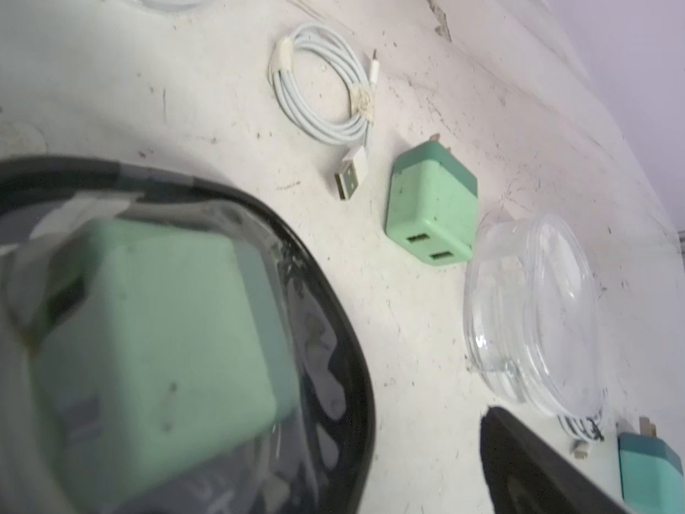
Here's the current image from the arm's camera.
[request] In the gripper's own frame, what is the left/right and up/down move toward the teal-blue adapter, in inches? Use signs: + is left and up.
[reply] [-9.7, -7.2]
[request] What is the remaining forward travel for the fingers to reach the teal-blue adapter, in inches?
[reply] 3.7
